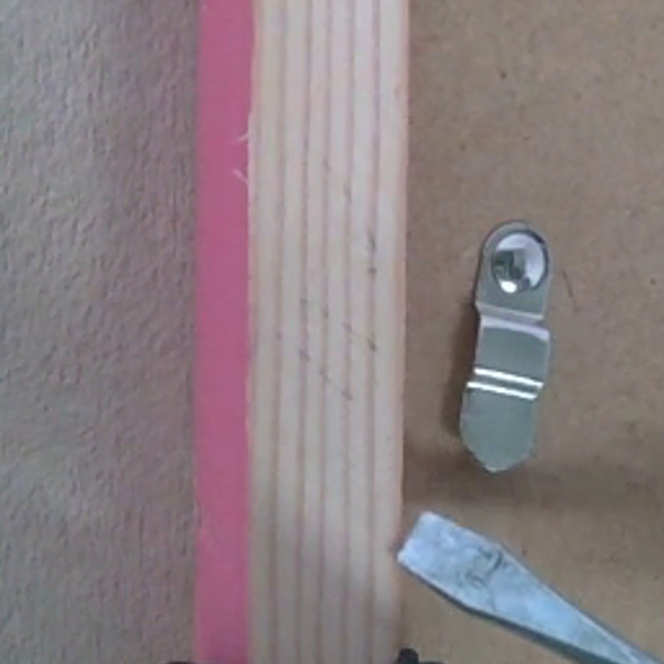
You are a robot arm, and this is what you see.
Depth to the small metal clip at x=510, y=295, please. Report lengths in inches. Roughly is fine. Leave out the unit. 4
